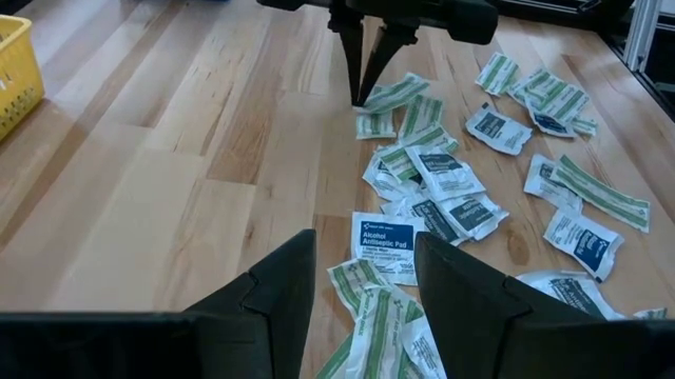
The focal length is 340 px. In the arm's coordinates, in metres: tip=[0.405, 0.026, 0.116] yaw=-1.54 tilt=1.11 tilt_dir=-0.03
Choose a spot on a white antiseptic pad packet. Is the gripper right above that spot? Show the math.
White antiseptic pad packet: at (577, 236)
Where the gripper would land: (332, 360)
Error right in the image ≈ 0.190 m
Error up in the image ≈ 0.096 m
Image right, in the arm's axes = (cos(yaw), sin(yaw)) = (cos(-1.54), sin(-1.54)) = (0.031, -1.000)
Image up, in the arm's axes = (-sin(yaw), cos(yaw)) = (1.000, 0.031)
Move = error right × image right + error up × image up = 0.190 × (0.031, -1.000) + 0.096 × (1.000, 0.031) = (0.102, -0.187) m
Target = tip + move = (0.405, 0.026) + (0.102, -0.187) = (0.507, -0.161) m
Distance to move = √(0.102² + (-0.187)²) = 0.213 m
Lined up (within 0.02 m)? 0.213 ≥ 0.02, so no
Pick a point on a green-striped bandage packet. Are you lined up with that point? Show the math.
Green-striped bandage packet: at (627, 208)
Where the gripper would land: (332, 360)
Error right in the image ≈ 0.254 m
Error up in the image ≈ 0.130 m
Image right, in the arm's axes = (cos(yaw), sin(yaw)) = (cos(-1.54), sin(-1.54)) = (0.031, -1.000)
Image up, in the arm's axes = (-sin(yaw), cos(yaw)) = (1.000, 0.031)
Move = error right × image right + error up × image up = 0.254 × (0.031, -1.000) + 0.130 × (1.000, 0.031) = (0.138, -0.250) m
Target = tip + move = (0.405, 0.026) + (0.138, -0.250) = (0.543, -0.224) m
Distance to move = √(0.138² + (-0.250)²) = 0.286 m
Lined up (within 0.02 m)? 0.286 ≥ 0.02, so no
